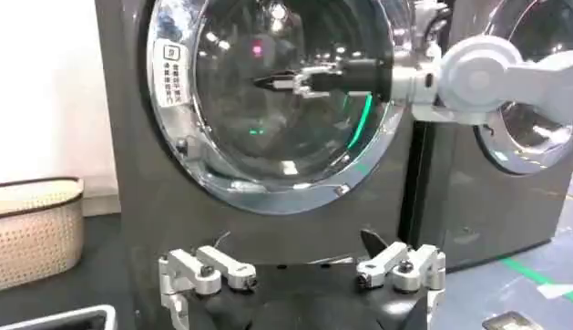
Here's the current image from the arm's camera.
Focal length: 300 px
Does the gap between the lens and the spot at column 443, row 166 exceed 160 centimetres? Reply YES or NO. NO.
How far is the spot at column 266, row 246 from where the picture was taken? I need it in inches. About 27 inches.
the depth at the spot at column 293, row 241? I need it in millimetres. About 704 millimetres.
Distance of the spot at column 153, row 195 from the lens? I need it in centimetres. About 56 centimetres.
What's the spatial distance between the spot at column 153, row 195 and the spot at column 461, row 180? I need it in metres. About 0.79 metres.
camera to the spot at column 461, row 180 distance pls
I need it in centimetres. About 84 centimetres.
